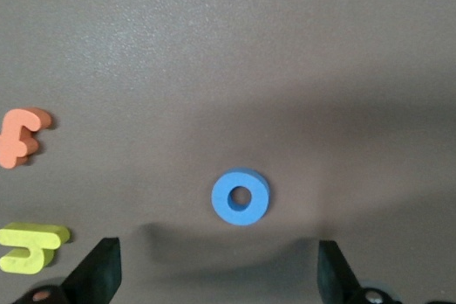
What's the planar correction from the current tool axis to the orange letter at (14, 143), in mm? About 95 mm to the left and 52 mm up.
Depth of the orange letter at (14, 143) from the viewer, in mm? The camera is 154 mm from the orange letter at (14, 143).
